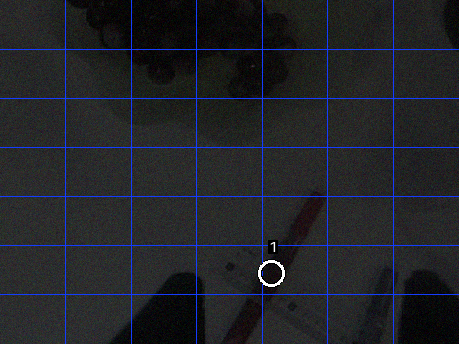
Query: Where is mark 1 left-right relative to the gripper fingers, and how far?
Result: left: 0.018 metres
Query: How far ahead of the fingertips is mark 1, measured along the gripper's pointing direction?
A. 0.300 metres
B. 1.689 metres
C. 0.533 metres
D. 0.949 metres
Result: A
